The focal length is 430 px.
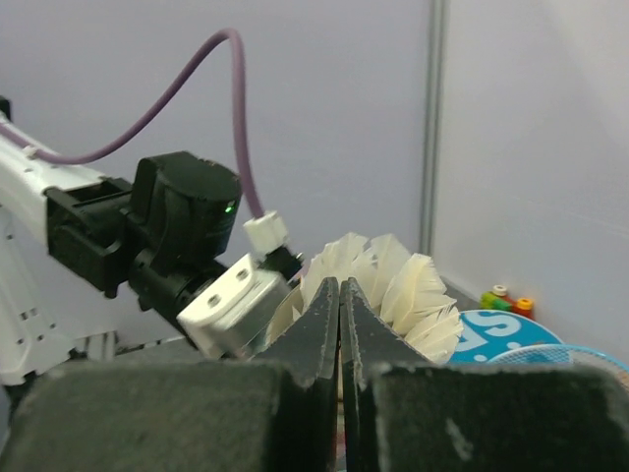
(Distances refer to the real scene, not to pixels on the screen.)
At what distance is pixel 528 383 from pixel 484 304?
0.890 metres

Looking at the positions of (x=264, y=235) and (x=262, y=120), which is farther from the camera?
(x=262, y=120)

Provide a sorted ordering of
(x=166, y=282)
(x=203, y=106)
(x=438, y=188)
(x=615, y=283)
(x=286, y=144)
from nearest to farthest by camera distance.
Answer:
(x=166, y=282) < (x=615, y=283) < (x=203, y=106) < (x=286, y=144) < (x=438, y=188)

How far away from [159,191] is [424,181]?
0.818m

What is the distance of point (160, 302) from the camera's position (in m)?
0.311

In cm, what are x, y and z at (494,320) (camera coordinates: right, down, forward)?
(34.3, 15.9, 78.1)

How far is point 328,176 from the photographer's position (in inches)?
36.22

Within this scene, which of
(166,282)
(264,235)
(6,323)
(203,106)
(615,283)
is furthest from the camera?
(203,106)

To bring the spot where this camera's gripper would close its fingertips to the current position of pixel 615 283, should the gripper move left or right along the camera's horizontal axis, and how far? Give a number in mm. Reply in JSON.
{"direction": "right", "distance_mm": 467}

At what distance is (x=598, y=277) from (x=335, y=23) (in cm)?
66.1

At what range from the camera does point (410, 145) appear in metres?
0.970

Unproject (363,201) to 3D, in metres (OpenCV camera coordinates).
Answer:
(0.113, -0.080, 0.971)

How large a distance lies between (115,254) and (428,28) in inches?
32.92

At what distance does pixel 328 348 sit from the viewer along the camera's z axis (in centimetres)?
8.6

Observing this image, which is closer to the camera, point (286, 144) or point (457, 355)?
point (457, 355)

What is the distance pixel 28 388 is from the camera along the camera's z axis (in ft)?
1.575

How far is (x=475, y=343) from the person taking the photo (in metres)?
0.723

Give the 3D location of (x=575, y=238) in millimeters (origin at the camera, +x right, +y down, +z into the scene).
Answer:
(443, 4, 687)

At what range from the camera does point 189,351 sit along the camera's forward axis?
2.546 feet

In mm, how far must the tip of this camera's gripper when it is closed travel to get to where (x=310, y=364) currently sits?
75

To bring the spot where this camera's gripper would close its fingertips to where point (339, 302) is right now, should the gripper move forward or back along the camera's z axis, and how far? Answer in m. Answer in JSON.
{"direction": "back", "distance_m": 0.031}

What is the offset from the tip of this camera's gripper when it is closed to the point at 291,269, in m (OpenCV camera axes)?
(-0.021, 0.001, 0.082)

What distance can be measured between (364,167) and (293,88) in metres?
0.231

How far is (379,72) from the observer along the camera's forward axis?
0.887 meters

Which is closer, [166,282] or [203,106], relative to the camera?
[166,282]

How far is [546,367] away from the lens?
33 mm

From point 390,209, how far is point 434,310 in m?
0.862
